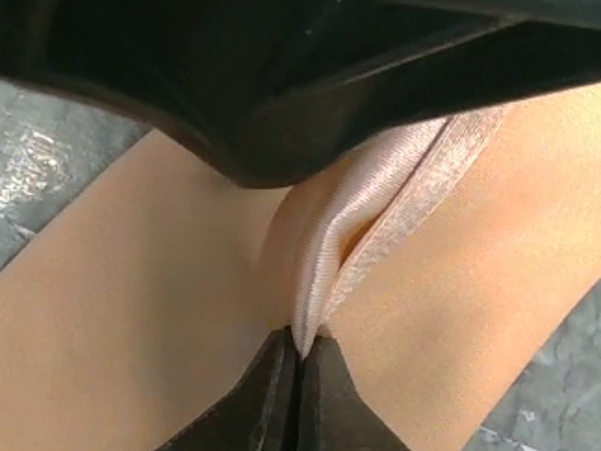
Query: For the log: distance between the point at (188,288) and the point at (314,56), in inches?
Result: 2.7in
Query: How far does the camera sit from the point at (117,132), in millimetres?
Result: 141mm
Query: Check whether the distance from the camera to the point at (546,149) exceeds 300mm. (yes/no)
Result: No
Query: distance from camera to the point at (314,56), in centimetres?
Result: 8.2cm
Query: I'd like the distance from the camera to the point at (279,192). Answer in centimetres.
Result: 14.0cm
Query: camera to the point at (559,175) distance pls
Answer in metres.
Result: 0.141m
